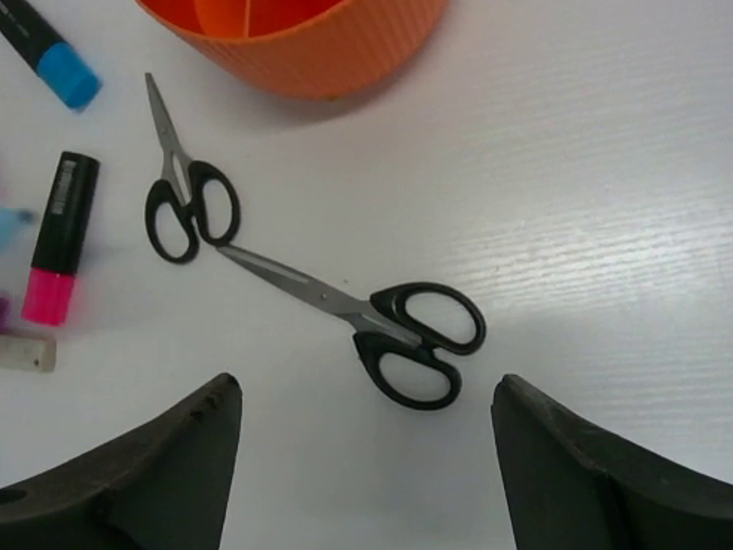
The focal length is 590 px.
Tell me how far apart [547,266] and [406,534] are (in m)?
0.155

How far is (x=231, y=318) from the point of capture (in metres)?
0.329

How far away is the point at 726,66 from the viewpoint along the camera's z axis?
27.0 centimetres

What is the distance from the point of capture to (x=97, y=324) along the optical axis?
0.352 meters

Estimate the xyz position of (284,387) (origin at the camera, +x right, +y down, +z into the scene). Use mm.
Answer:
(-45, 62, 319)

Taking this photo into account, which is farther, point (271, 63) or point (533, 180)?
point (533, 180)

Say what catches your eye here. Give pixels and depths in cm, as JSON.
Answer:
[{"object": "larger scissors", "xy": [409, 335], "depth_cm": 29.7}, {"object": "pink-capped marker", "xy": [55, 240], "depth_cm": 34.6}]

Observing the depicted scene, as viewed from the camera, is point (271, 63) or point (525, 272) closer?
point (271, 63)

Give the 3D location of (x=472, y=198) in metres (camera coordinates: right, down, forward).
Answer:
(0.054, -0.039, 0.297)

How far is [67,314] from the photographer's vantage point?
14.08 inches

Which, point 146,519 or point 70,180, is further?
point 70,180

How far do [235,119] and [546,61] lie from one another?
0.170 m

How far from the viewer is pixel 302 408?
1.036 feet

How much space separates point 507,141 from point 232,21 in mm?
157

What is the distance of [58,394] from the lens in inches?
14.06

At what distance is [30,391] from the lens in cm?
36.3

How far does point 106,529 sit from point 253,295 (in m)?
0.255

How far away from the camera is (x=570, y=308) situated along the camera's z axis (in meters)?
0.283
